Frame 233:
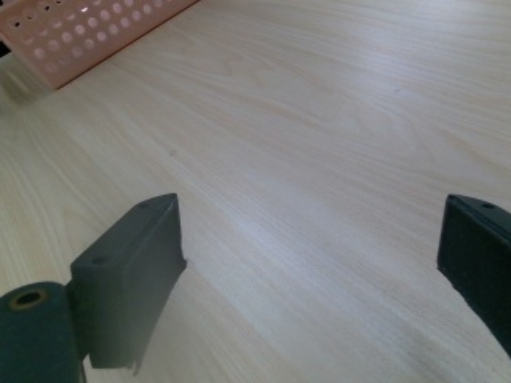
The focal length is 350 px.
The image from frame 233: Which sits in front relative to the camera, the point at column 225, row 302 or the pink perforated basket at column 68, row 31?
The point at column 225, row 302.
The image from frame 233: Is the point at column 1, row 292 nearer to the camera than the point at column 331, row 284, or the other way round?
The point at column 331, row 284.
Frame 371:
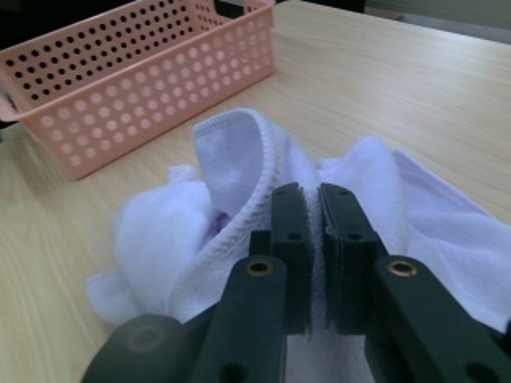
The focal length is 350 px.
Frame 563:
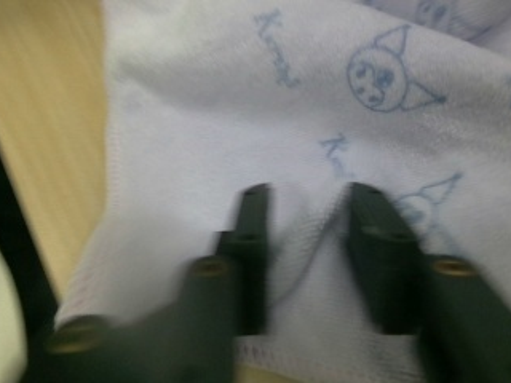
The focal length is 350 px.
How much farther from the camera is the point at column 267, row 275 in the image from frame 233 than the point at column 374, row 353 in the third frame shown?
85 millimeters.
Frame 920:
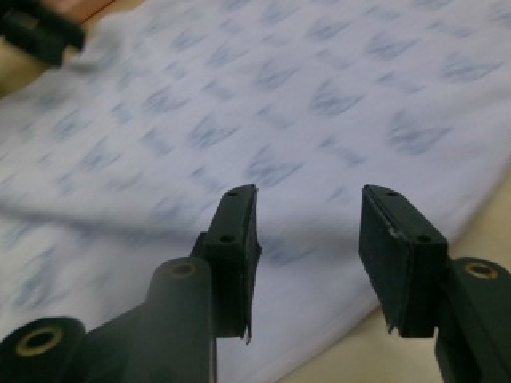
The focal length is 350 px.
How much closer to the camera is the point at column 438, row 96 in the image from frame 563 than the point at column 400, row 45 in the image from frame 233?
163 millimeters.
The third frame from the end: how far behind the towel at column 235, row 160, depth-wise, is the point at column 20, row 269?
120 millimeters.
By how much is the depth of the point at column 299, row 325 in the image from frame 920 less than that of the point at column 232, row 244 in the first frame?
45 millimeters.
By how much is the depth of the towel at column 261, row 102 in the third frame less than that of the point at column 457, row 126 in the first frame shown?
69 millimeters.
